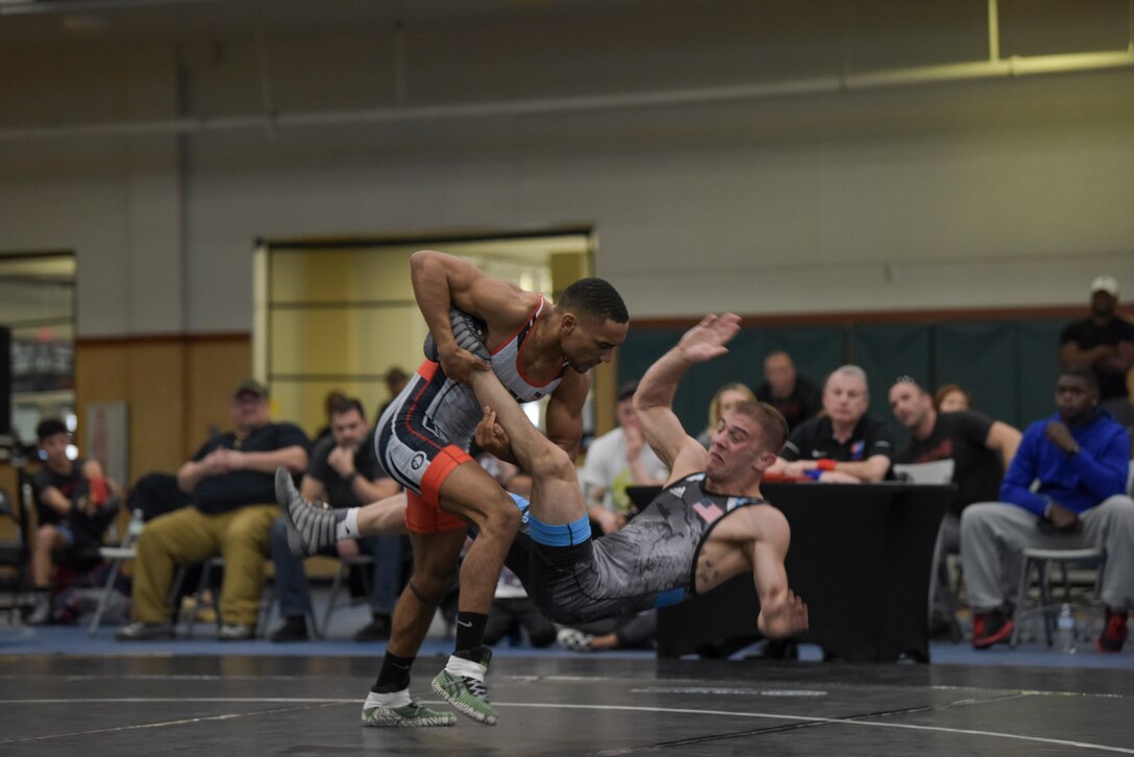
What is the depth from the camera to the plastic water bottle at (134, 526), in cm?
1928.1
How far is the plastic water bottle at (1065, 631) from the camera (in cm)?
1500.0
